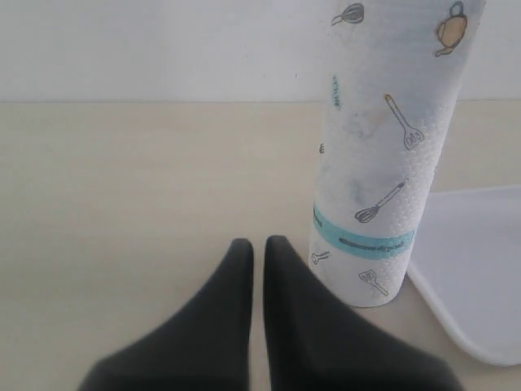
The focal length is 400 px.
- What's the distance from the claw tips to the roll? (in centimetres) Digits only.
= 15.4
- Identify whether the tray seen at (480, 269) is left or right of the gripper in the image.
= right
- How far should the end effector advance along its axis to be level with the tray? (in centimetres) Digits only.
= 20.9
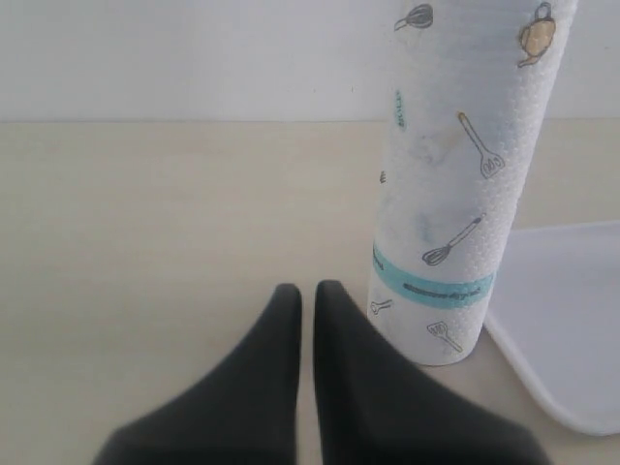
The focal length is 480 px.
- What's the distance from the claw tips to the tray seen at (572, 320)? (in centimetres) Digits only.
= 31.5
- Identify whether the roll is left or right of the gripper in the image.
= right
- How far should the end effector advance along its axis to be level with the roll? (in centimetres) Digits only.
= 13.6
